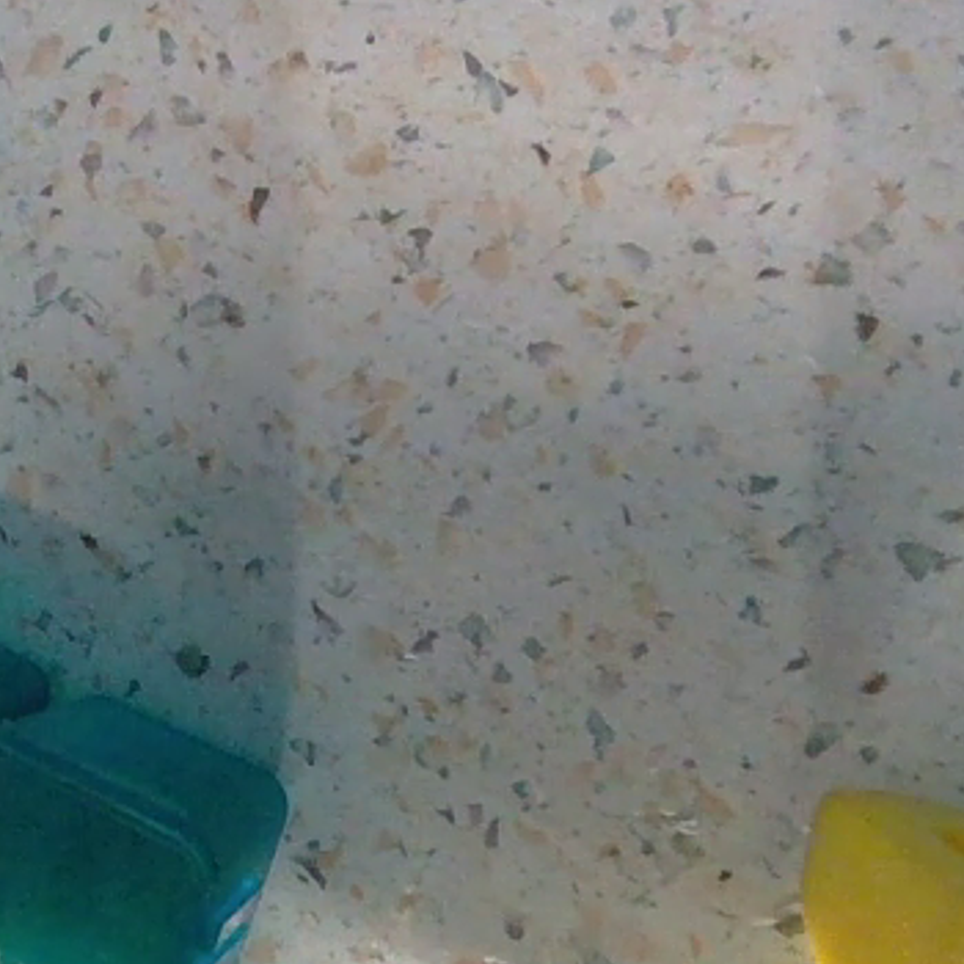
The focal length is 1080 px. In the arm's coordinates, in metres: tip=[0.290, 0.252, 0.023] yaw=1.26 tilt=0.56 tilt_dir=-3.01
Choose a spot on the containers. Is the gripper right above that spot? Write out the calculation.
Containers: at (75, 838)
Going straight down, the gripper lands at: (419, 803)
Error right in the picture ~ -0.027 m
Error up in the picture ~ 0.001 m
Picture right, in the arm's axes = (cos(yaw), sin(yaw)) = (cos(1.26), sin(1.26)) = (0.306, 0.952)
Picture up, in the arm's axes = (-sin(yaw), cos(yaw)) = (-0.952, 0.306)
Move = error right * picture right + error up * picture up = -0.027 * (0.306, 0.952) + 0.001 * (-0.952, 0.306) = (-0.009, -0.025) m
Goal = tip + move = (0.290, 0.252) + (-0.009, -0.025) = (0.281, 0.227) m
Length of the move = sqrt((-0.009)**2 + (-0.025)**2) = 0.027 m
Lined up (within 0.02 m)? 0.027 >= 0.02, so no
